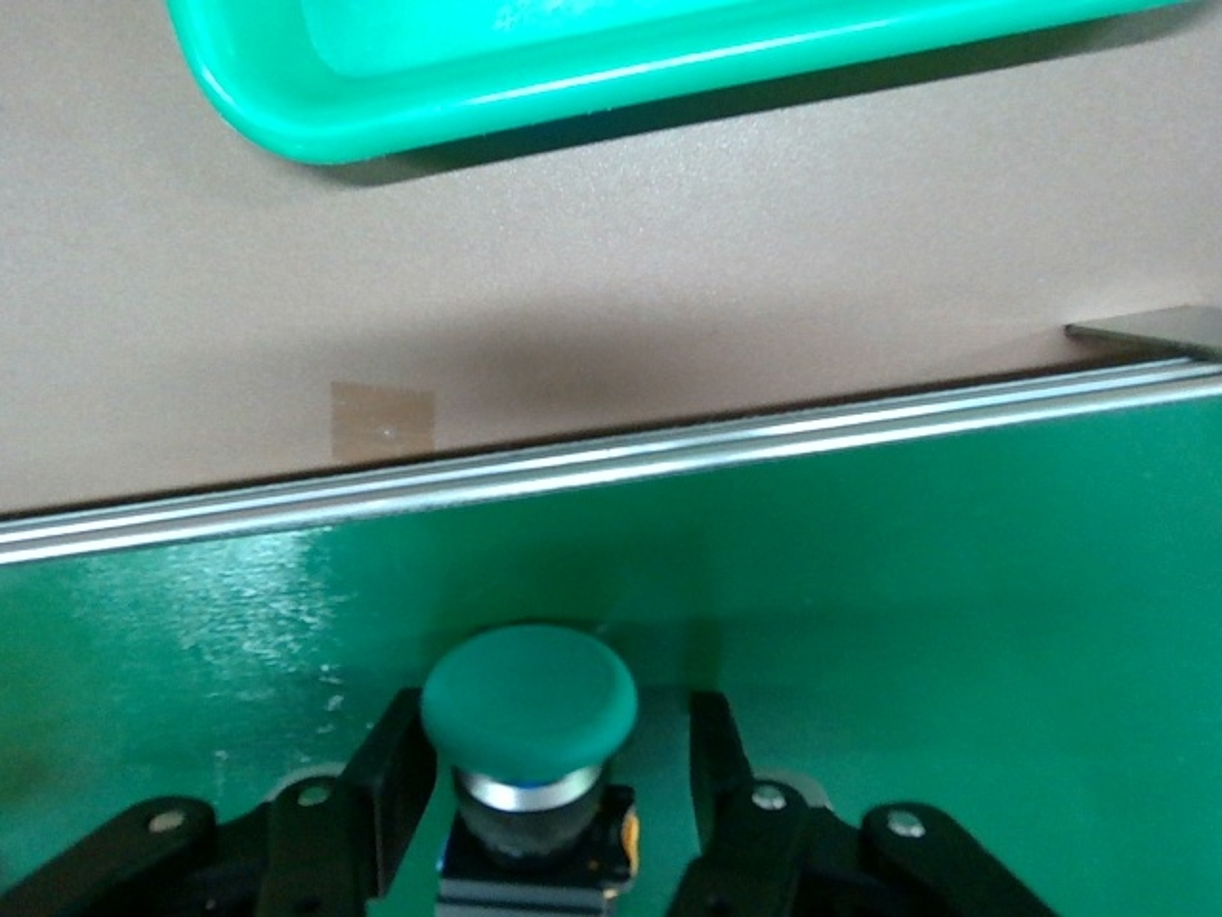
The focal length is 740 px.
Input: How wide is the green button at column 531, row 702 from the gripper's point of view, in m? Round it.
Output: About 0.04 m across.
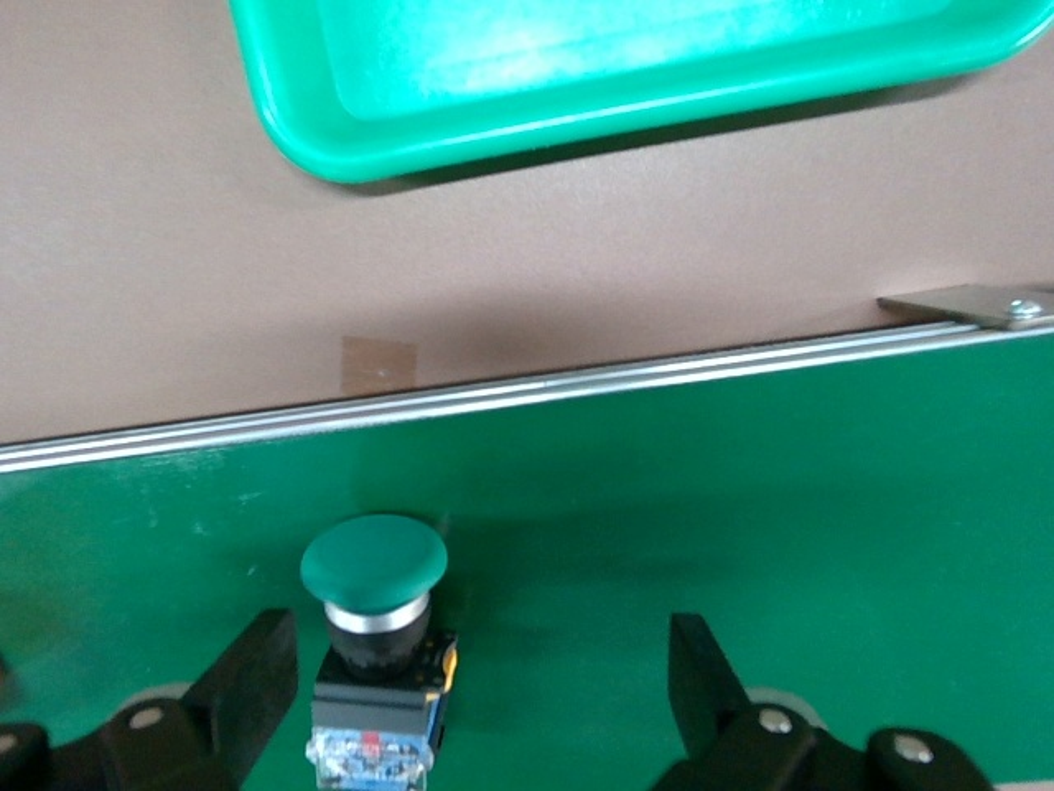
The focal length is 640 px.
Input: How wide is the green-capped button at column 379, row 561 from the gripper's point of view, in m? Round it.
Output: About 0.04 m across.
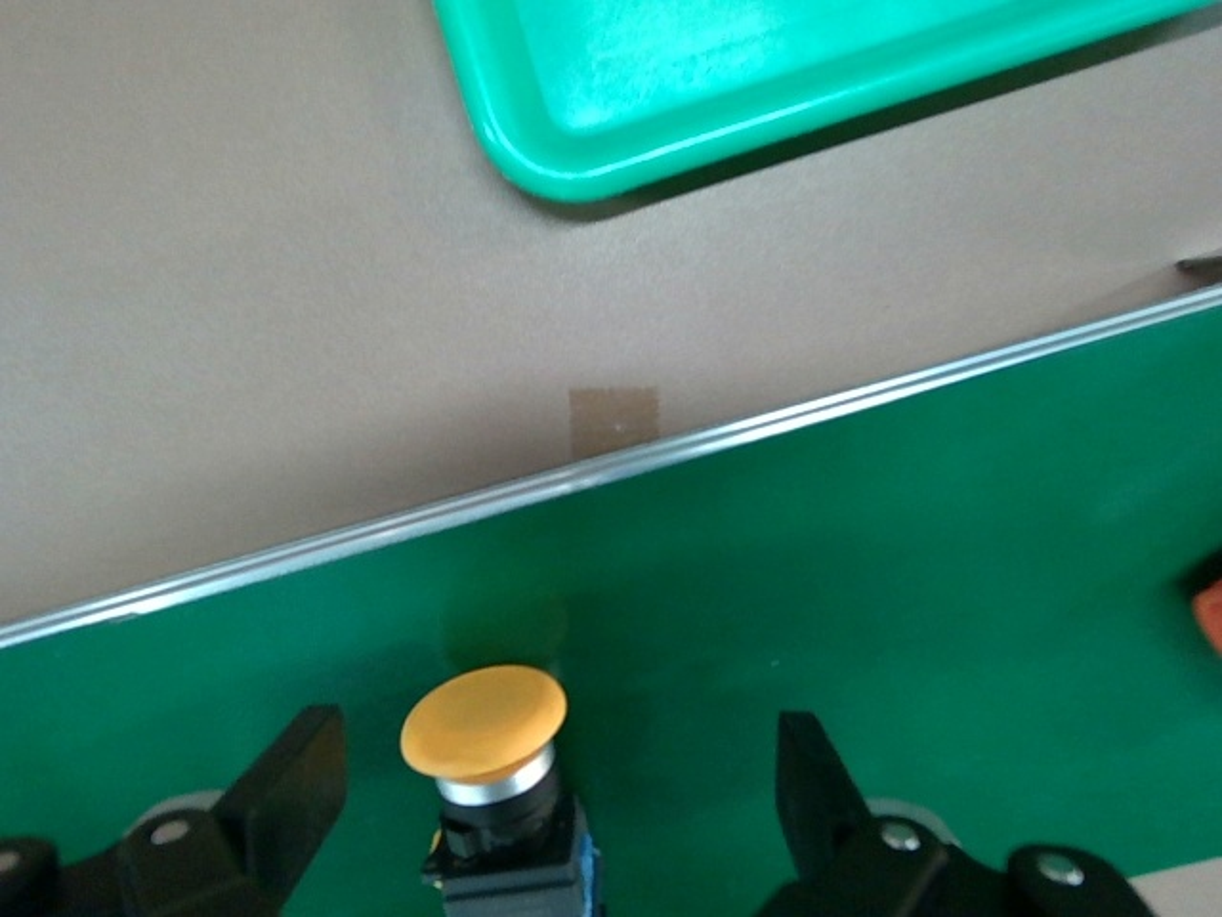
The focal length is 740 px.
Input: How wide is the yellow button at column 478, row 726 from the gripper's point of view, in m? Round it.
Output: About 0.04 m across.
